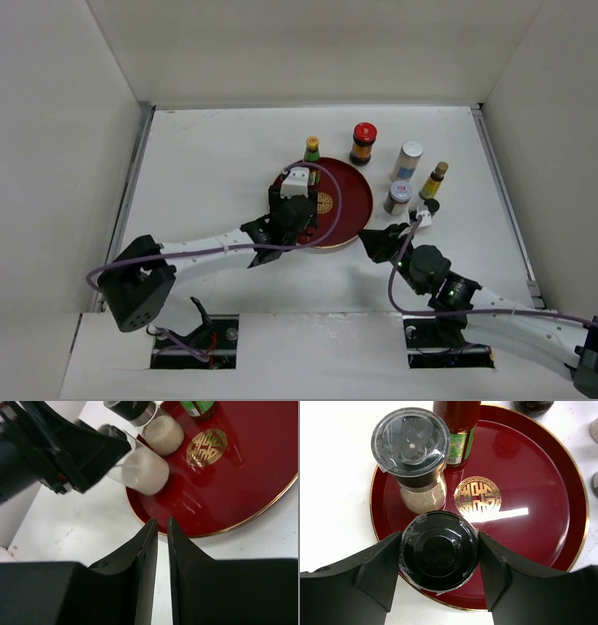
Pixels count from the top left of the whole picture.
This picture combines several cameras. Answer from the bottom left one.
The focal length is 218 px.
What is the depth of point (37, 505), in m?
0.628
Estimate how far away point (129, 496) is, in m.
0.361
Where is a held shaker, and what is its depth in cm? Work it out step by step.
Pixel: (141, 467)
Endpoints: (115, 480), (141, 442)
Size in pixels = √((141 − 115)² + (480 − 442)²) = 46 px
True size ≈ 6.5 cm
Depth = focal length × true size / size in pixels = 218 × 6.5 / 46 = 30.8 cm
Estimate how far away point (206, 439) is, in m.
0.347
